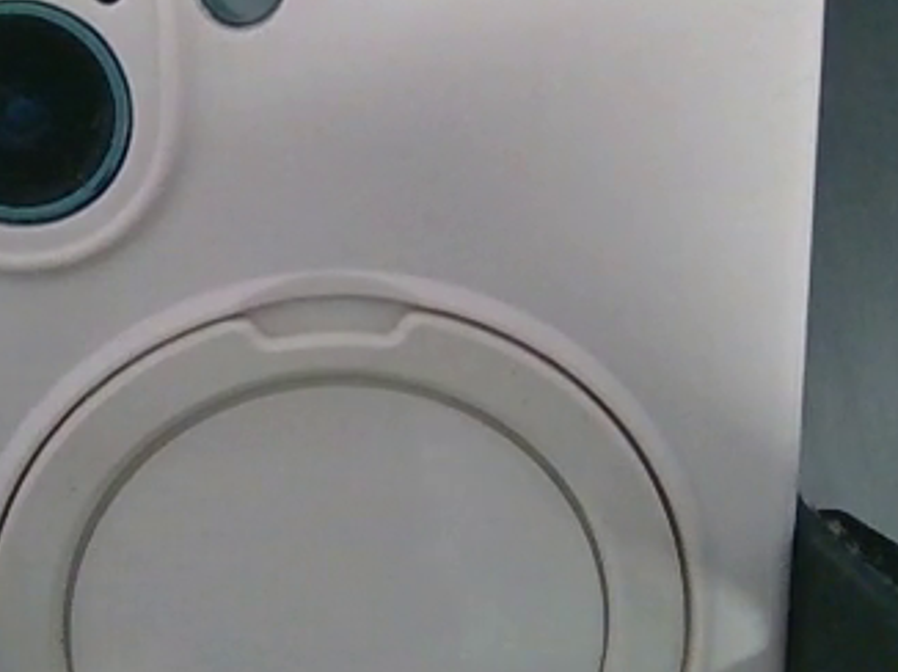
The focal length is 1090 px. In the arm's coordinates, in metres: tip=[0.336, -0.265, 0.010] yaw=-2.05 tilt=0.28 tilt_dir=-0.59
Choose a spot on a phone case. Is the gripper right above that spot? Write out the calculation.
Phone case: at (331, 483)
Spot straight below the gripper: (338, 567)
Error right in the image ≈ -0.001 m
Error up in the image ≈ 0.012 m
Image right, in the arm's axes = (cos(yaw), sin(yaw)) = (cos(-2.05), sin(-2.05)) = (-0.461, -0.887)
Image up, in the arm's axes = (-sin(yaw), cos(yaw)) = (0.887, -0.461)
Move = error right × image right + error up × image up = -0.001 × (-0.461, -0.887) + 0.012 × (0.887, -0.461) = (0.011, -0.005) m
New position = tip + move = (0.336, -0.265) + (0.011, -0.005) = (0.347, -0.270) m
Distance to move = √(0.011² + (-0.005)²) = 0.012 m
Lined up (within 0.02 m)? 0.012 < 0.02, so yes
